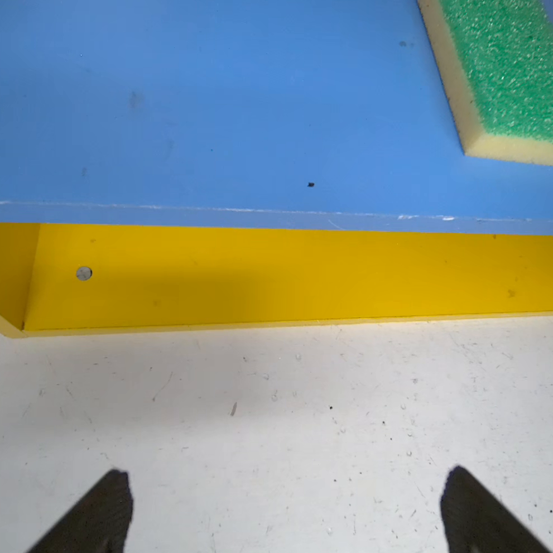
To drag the green-topped sponge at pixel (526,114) away from the centre of the photo, which way should it be pulled, left or right?
right

Which border of the image, left or right, is farther from the green-topped sponge?
left

